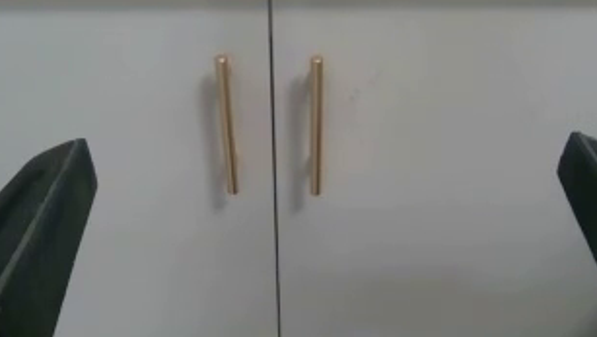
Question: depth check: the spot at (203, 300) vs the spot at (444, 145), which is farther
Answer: spot at (203, 300)

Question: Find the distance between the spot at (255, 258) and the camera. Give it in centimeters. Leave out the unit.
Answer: 70.4

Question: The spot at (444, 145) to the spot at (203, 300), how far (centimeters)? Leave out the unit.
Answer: 33.8

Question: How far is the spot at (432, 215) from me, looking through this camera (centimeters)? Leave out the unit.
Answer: 66.6

